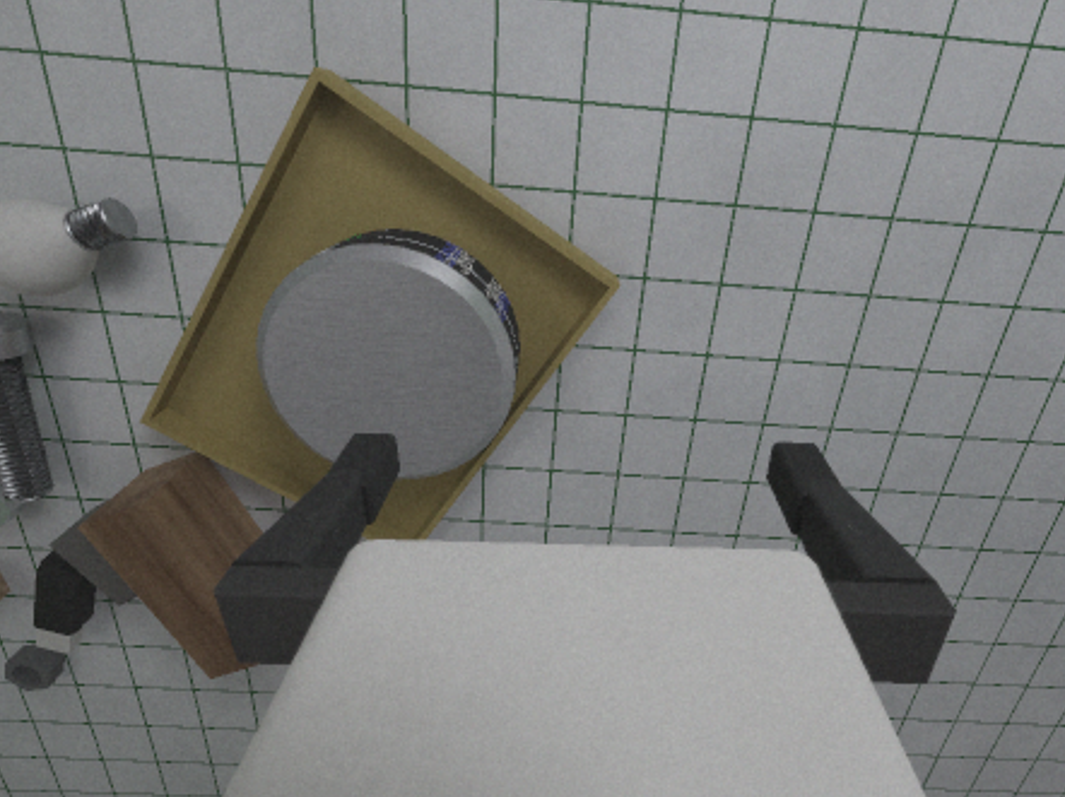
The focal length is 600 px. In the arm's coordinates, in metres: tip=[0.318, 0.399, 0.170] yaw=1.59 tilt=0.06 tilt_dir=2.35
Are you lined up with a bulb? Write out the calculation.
Bulb: at (44, 241)
Spot straight below the gripper: (573, 318)
Error right in the image: about -0.167 m
Error up in the image: about 0.032 m
Image right, in the arm's axes = (cos(yaw), sin(yaw)) = (cos(1.59), sin(1.59)) = (-0.019, 1.000)
Image up, in the arm's axes = (-sin(yaw), cos(yaw)) = (-1.000, -0.019)
Move = error right * image right + error up * image up = -0.167 * (-0.019, 1.000) + 0.032 * (-1.000, -0.019) = (-0.029, -0.168) m
New position = tip + move = (0.318, 0.399) + (-0.029, -0.168) = (0.289, 0.231) m
Length of the move = sqrt((-0.029)^2 + (-0.168)^2) = 0.170 m
Lined up (within 0.02 m)? 0.170 >= 0.02, so no
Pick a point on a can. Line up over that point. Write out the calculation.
Can: at (391, 350)
Spot straight below the gripper: (573, 318)
Error right in the image: about -0.059 m
Error up in the image: about 0.001 m
Image right, in the arm's axes = (cos(yaw), sin(yaw)) = (cos(1.59), sin(1.59)) = (-0.019, 1.000)
Image up, in the arm's axes = (-sin(yaw), cos(yaw)) = (-1.000, -0.019)
Move = error right * image right + error up * image up = -0.059 * (-0.019, 1.000) + 0.001 * (-1.000, -0.019) = (0.000, -0.059) m
New position = tip + move = (0.318, 0.399) + (0.000, -0.059) = (0.318, 0.340) m
Length of the move = sqrt(0.000^2 + (-0.059)^2) = 0.059 m
Already lined up (within 0.02 m)? 0.059 >= 0.02, so no
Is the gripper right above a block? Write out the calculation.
Block: at (179, 550)
Spot straight below the gripper: (573, 318)
Error right in the image: about -0.147 m
Error up in the image: about -0.079 m
Image right, in the arm's axes = (cos(yaw), sin(yaw)) = (cos(1.59), sin(1.59)) = (-0.019, 1.000)
Image up, in the arm's axes = (-sin(yaw), cos(yaw)) = (-1.000, -0.019)
Move = error right * image right + error up * image up = -0.147 * (-0.019, 1.000) + (-0.079) * (-1.000, -0.019) = (0.082, -0.145) m
New position = tip + move = (0.318, 0.399) + (0.082, -0.145) = (0.400, 0.254) m
Length of the move = sqrt(0.082^2 + (-0.145)^2) = 0.167 m
Lined up (within 0.02 m)? 0.167 >= 0.02, so no
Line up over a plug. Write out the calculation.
Plug: at (61, 605)
Spot straight below the gripper: (573, 318)
Error right in the image: about -0.222 m
Error up in the image: about -0.128 m
Image right, in the arm's axes = (cos(yaw), sin(yaw)) = (cos(1.59), sin(1.59)) = (-0.019, 1.000)
Image up, in the arm's axes = (-sin(yaw), cos(yaw)) = (-1.000, -0.019)
Move = error right * image right + error up * image up = -0.222 * (-0.019, 1.000) + (-0.128) * (-1.000, -0.019) = (0.132, -0.220) m
New position = tip + move = (0.318, 0.399) + (0.132, -0.220) = (0.450, 0.179) m
Length of the move = sqrt(0.132^2 + (-0.220)^2) = 0.257 m
Already lined up (within 0.02 m)? 0.257 >= 0.02, so no
